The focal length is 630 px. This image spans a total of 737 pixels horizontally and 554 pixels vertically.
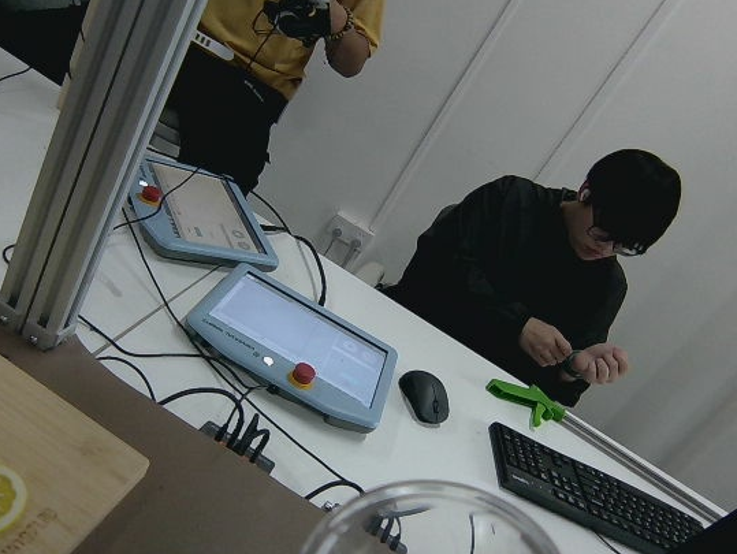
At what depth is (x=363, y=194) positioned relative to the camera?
2.47 meters

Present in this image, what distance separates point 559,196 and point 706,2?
106.8cm

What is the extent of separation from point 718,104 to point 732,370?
893 mm

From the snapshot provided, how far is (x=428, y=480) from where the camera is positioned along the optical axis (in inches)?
33.80

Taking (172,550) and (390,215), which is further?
(390,215)

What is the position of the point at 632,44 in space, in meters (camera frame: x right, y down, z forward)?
(0.878, -0.774, 2.105)

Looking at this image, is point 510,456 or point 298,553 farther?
point 510,456

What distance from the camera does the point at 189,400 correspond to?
76.3 cm

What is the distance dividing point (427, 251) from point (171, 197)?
649 mm

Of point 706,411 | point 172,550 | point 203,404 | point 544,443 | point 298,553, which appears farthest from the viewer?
point 706,411

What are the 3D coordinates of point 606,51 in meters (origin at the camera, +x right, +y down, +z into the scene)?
(0.799, -0.759, 2.127)

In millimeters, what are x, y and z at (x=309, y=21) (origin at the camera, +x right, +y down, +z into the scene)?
(-107, -467, 1155)

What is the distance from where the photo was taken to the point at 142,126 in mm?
481

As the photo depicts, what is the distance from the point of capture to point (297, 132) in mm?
2431

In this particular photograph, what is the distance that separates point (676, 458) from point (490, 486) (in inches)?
63.38

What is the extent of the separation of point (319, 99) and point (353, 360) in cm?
163.1

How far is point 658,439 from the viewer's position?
2275 mm

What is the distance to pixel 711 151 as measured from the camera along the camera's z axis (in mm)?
2175

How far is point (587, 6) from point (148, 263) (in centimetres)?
178.3

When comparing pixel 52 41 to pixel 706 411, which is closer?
pixel 52 41

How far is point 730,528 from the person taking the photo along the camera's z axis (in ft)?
1.82

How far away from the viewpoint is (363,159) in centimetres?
242.1

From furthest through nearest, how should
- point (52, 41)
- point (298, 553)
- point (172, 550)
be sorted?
point (52, 41)
point (298, 553)
point (172, 550)
